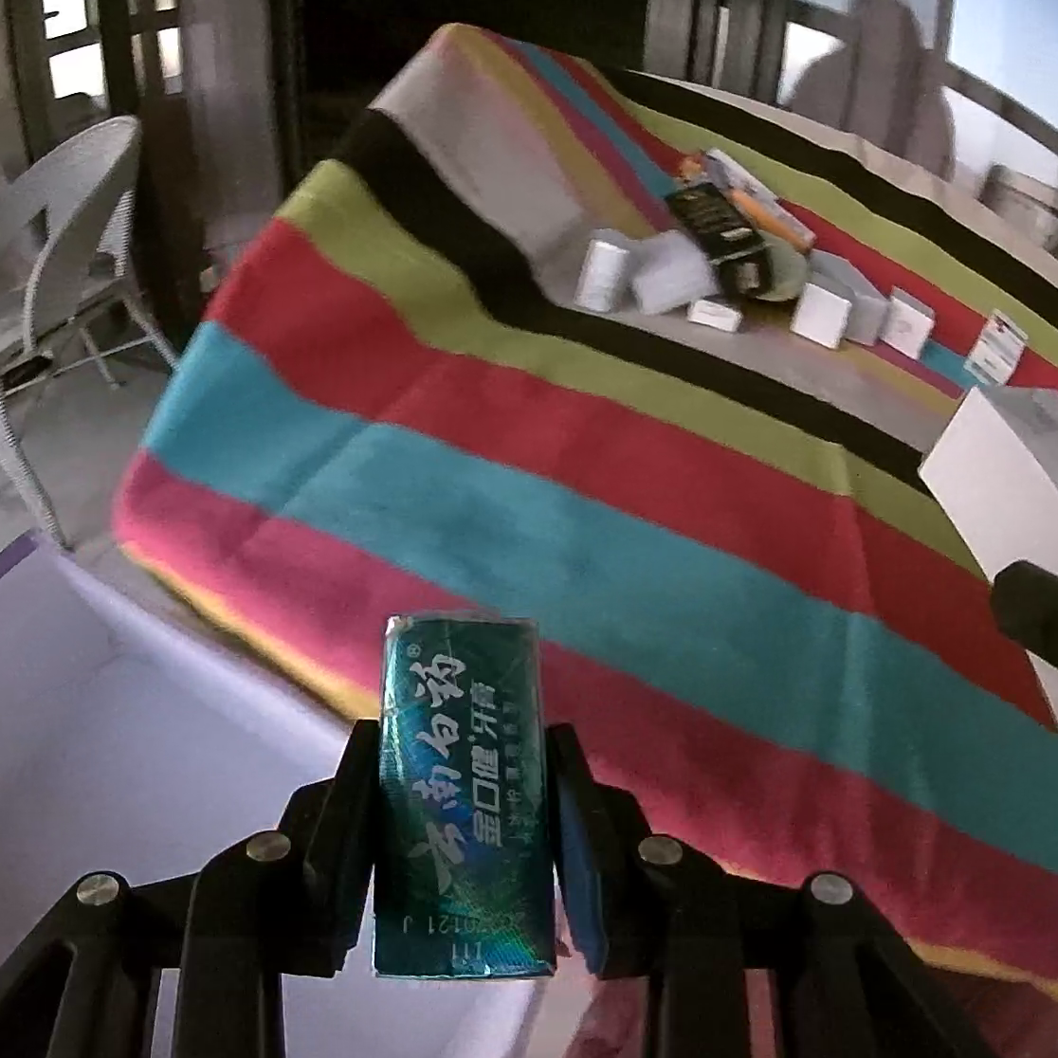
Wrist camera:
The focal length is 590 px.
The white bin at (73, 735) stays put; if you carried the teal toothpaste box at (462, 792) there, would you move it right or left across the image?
left

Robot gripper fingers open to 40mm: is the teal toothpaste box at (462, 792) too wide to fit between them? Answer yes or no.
no

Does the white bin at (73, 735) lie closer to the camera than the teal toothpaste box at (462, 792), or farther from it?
farther

